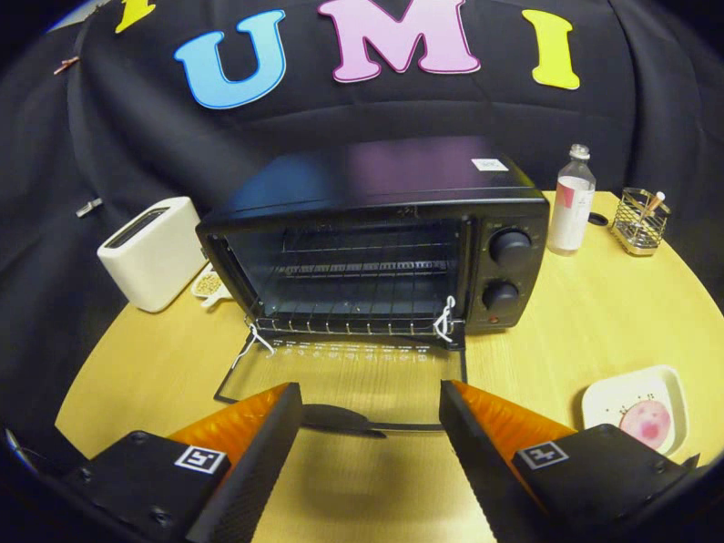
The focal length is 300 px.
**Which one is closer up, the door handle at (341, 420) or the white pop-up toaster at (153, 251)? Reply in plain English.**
That would be the door handle.

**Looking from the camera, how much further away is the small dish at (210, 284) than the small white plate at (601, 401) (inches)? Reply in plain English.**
Around 10.3 inches deeper.

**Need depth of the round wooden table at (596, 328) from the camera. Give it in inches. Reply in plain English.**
It's about 11.3 inches away.

